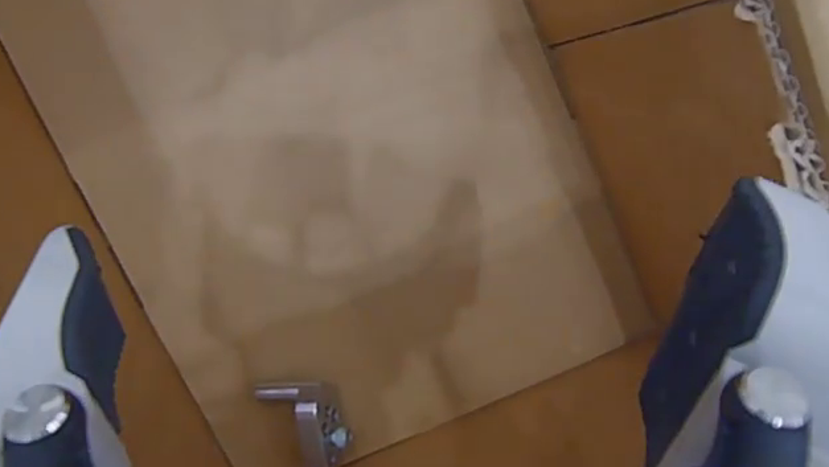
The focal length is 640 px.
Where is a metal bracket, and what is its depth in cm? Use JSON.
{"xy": [320, 422], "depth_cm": 28.3}
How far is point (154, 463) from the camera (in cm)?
24.8
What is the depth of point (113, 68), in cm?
27.4
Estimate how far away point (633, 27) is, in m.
0.194
